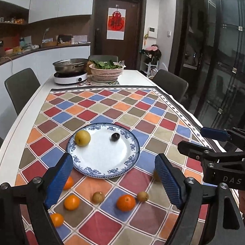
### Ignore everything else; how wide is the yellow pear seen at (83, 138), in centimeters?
4.9 centimeters.

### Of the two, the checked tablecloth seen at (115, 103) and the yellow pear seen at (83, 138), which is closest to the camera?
The yellow pear.

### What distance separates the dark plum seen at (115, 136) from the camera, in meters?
0.396 meters.

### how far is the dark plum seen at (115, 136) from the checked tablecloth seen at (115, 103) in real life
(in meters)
0.259 meters.

